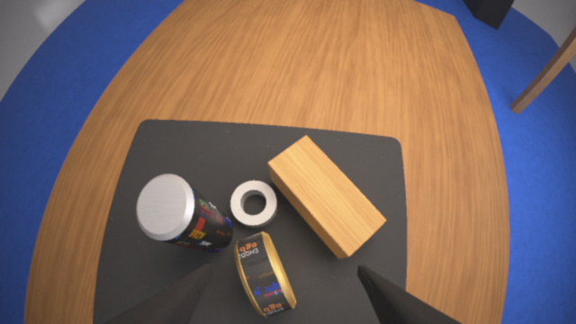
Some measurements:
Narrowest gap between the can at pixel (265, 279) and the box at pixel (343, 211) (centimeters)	4.6
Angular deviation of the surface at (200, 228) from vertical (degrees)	0
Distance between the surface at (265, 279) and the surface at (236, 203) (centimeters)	11.5
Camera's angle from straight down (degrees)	25
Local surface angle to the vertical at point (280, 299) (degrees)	53
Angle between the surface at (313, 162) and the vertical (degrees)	90
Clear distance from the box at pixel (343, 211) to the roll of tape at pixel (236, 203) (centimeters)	1.0
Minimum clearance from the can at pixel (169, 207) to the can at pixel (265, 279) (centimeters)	1.8
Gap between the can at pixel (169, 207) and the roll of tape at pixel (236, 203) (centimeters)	0.9
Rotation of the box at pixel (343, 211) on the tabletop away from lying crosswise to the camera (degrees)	51
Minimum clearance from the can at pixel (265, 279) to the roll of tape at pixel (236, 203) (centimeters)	1.9
